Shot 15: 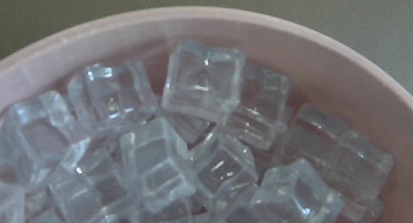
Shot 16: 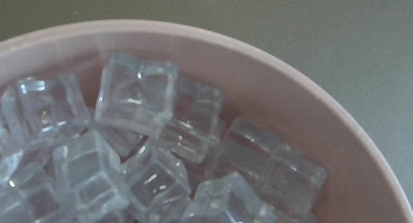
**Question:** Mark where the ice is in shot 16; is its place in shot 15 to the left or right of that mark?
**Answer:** Right

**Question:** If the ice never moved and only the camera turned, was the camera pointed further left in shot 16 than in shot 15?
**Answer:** No

